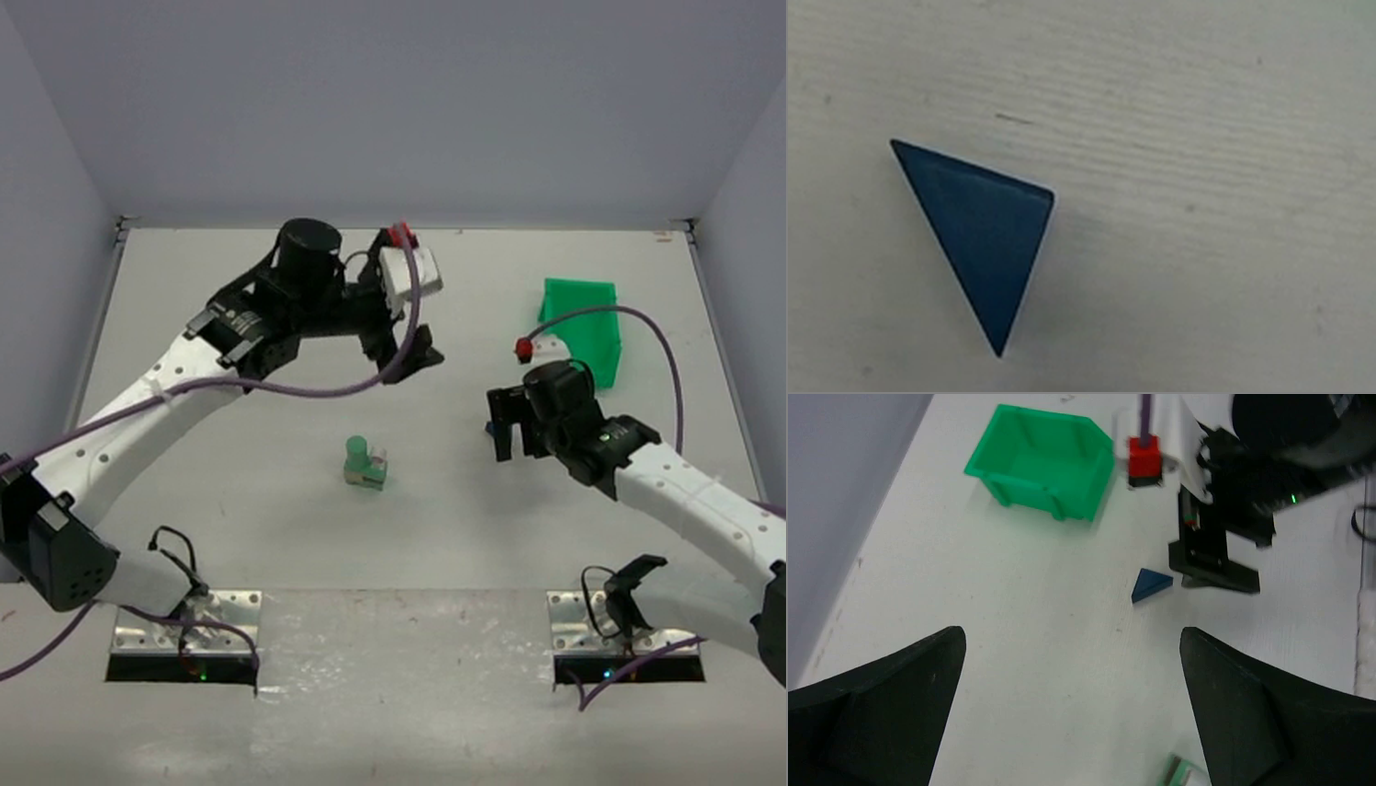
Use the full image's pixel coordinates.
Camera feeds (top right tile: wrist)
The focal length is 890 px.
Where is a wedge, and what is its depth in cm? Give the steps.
Location: (982, 235)
Opposite edges: (945, 249), (1052, 196)
Apparent size = √((1052 - 945)² + (249 - 196)²) = 119 px
True size ≈ 2.7 cm
Depth = focal length · true size / apparent size = 890 · 2.7 / 119 = 20.2 cm
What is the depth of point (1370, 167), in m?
0.230
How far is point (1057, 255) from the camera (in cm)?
23.0
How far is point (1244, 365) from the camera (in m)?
0.234
